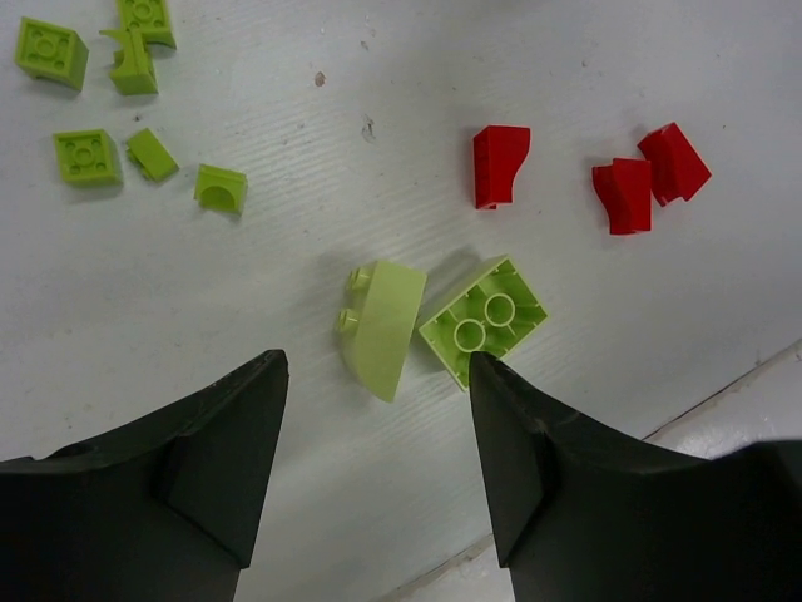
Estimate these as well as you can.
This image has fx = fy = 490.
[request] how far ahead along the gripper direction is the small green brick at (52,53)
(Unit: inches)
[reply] about 3.4 inches
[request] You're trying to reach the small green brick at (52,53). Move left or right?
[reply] left
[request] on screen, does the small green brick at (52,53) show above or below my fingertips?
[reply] above
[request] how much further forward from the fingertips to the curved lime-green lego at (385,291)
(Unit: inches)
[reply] about 1.2 inches
